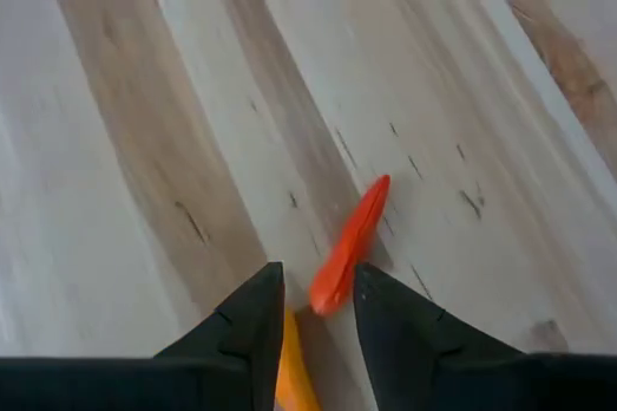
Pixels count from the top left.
[request] With y pointing up, when moving the mouse from the red-orange pepper @ [350, 242] to the yellow-orange pepper @ [291, 372], is the vertical offset positive or negative?
[reply] Negative.
[request] Using screen coordinates where y increases downward, is the dy needed to move a cursor from the yellow-orange pepper @ [291, 372] to the red-orange pepper @ [350, 242] negative or positive?
[reply] Negative.
